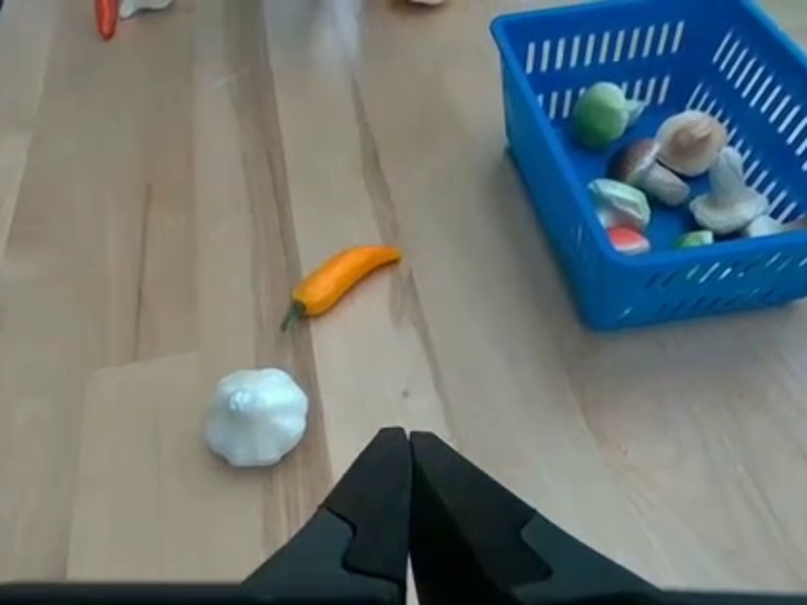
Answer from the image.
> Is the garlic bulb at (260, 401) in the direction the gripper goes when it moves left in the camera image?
yes
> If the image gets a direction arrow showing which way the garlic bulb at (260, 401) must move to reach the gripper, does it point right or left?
right
